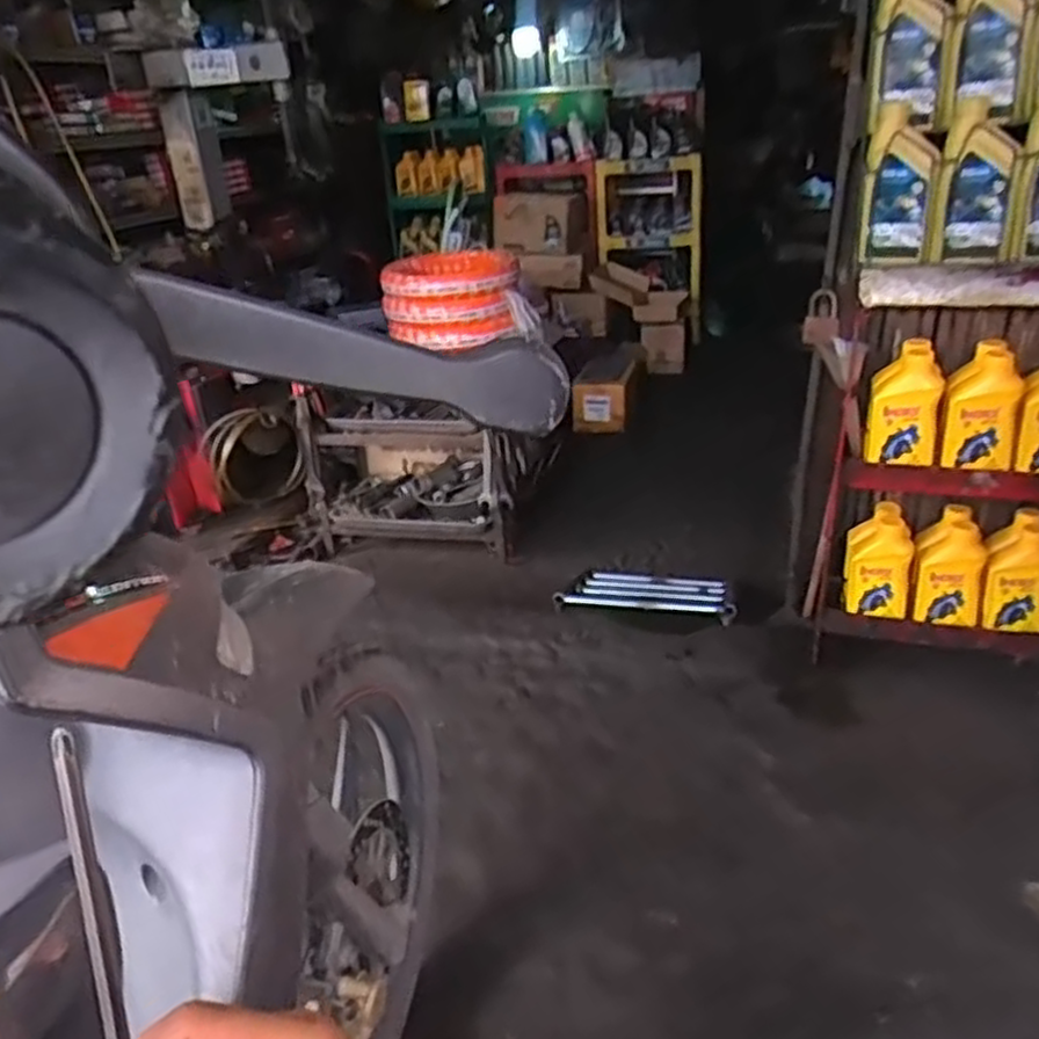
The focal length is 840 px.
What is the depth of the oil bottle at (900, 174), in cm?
120.5
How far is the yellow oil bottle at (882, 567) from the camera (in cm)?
155.5
